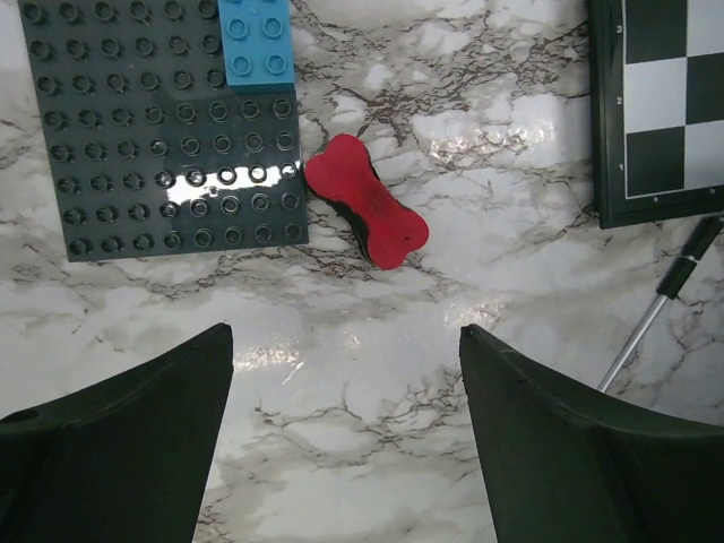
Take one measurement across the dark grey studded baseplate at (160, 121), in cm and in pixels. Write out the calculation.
Physical size ~ 12.7 cm
Edges: (44, 131), (296, 111)
Apparent size = sqrt((296 - 44)**2 + (131 - 111)**2) = 253 px
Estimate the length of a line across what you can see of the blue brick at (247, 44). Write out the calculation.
Physical size ~ 3.1 cm
Edges: (223, 46), (290, 41)
Apparent size = sqrt((290 - 223)**2 + (46 - 41)**2) = 67 px
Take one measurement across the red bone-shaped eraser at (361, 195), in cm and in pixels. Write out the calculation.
Physical size ~ 7.1 cm
Edges: (324, 151), (409, 253)
Apparent size = sqrt((409 - 324)**2 + (253 - 151)**2) = 133 px
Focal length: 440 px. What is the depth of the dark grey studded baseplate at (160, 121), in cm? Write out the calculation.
Distance from the camera = focal length * physical size / apparent size = 440 * 12.7 / 253 = 22.1 cm
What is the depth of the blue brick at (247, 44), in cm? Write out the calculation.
Distance from the camera = focal length * physical size / apparent size = 440 * 3.1 / 67 = 20.4 cm
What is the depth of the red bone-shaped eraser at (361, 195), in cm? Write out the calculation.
Distance from the camera = focal length * physical size / apparent size = 440 * 7.1 / 133 = 23.5 cm
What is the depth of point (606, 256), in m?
0.276
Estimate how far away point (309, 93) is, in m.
0.240
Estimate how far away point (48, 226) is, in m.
0.238
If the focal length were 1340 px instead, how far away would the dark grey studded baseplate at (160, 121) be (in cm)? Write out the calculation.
Distance from the camera = focal length * physical size / apparent size = 1340 * 12.7 / 253 = 67.3 cm
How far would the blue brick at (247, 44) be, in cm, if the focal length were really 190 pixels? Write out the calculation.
Distance from the camera = focal length * physical size / apparent size = 190 * 3.1 / 67 = 8.8 cm
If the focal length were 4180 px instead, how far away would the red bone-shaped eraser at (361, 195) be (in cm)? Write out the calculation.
Distance from the camera = focal length * physical size / apparent size = 4180 * 7.1 / 133 = 223.1 cm
